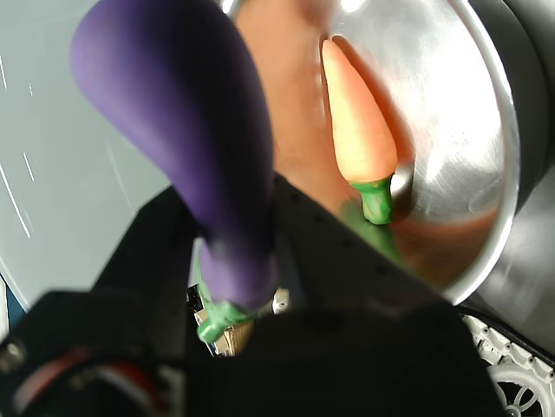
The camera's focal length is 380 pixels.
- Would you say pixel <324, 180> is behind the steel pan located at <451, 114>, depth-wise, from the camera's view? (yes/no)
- yes
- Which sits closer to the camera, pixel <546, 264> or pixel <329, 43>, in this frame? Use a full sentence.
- Of pixel <546, 264> and pixel <329, 43>, the one in front from the camera's view is pixel <546, 264>.
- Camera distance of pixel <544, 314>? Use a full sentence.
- The range from the camera to pixel <544, 314> is 19.2 cm.
